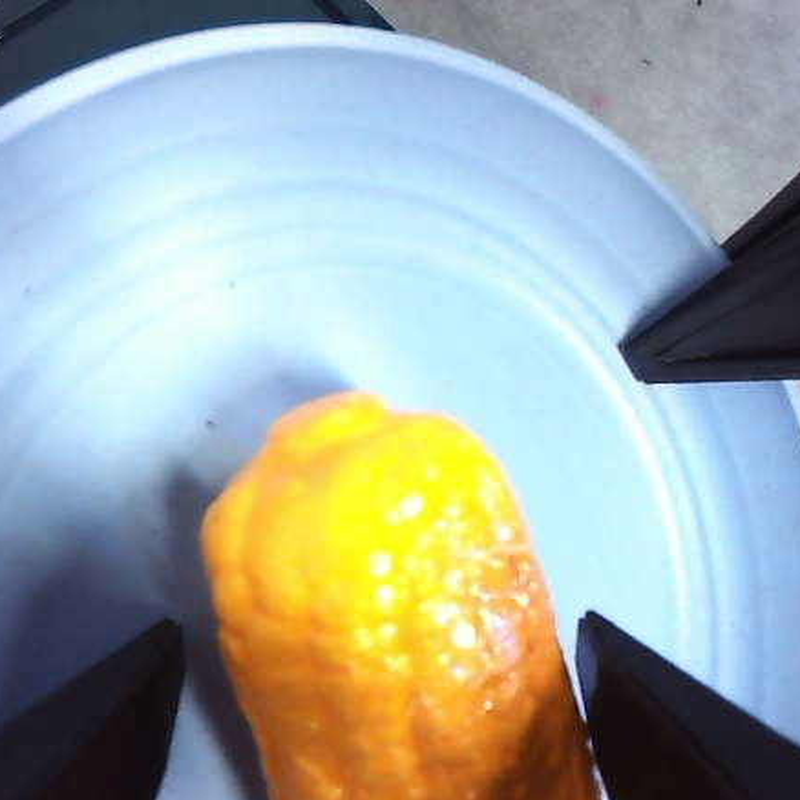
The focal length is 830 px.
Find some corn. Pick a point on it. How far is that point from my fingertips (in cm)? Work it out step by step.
Where the fingertips would meet: at (389, 638), depth: about 12.3 cm
Corn: at (397, 660), depth: about 10.0 cm
Ahead = object depth - fingertip depth = 10.0 - 12.3 = -2.3 cm
Right of the fingertips: about 0.1 cm
Down from the fingertips: about -0.3 cm
Total distance = sqrt(ahead^2 + right^2 + down^2) = sqrt((-2.3)^2 + 0.1^2 + (-0.3)^2) = 2.3 cm
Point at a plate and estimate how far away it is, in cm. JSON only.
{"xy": [61, 311], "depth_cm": 13.4}
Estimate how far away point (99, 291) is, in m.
0.138
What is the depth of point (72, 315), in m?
0.136
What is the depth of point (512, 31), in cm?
34.9
